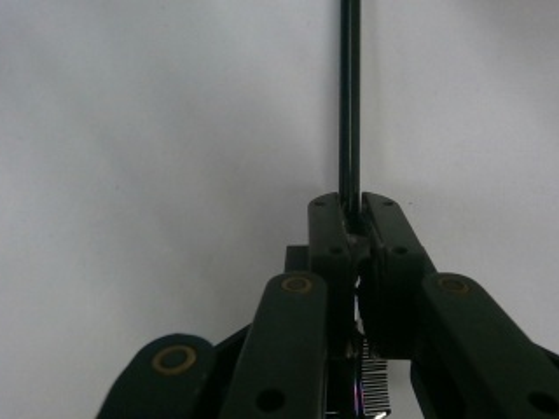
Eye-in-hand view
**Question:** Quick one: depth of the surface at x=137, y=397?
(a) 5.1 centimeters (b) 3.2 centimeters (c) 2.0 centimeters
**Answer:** a

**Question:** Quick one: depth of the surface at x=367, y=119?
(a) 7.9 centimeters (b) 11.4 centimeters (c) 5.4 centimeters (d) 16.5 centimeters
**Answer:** b

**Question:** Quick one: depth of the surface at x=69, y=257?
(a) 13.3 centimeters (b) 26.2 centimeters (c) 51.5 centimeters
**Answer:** a

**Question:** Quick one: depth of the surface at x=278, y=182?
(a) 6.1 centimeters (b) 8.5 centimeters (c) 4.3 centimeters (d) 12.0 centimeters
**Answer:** d

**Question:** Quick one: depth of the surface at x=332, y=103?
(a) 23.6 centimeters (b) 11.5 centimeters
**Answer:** b

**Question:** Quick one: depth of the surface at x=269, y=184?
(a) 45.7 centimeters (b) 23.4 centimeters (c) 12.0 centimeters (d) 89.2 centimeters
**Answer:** c

